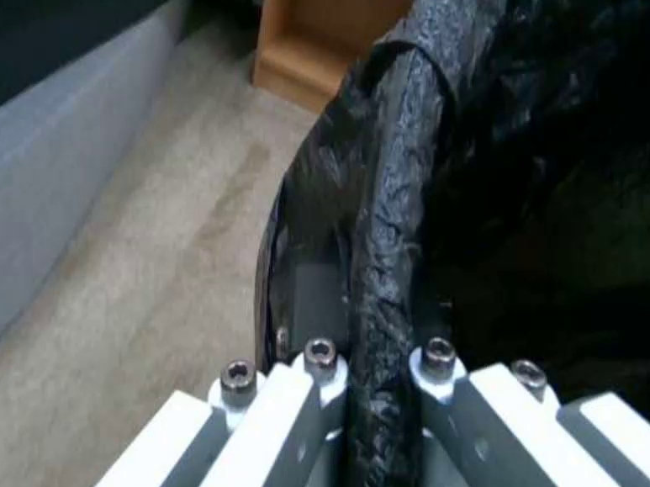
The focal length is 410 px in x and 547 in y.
By my estimate, pixel <341, 60> is 1132 mm from the camera.
Looking at pixel <110, 187> and pixel <288, 145>, what sits nearer the lens is pixel <110, 187>.
Between pixel <64, 427> and pixel <588, 57>, the more distant from the lens is pixel <64, 427>.
Pixel <64, 427> and pixel <588, 57> sit about 519 mm from each other.
The distance of pixel <372, 27> from pixel <110, 187> is about 830 mm.
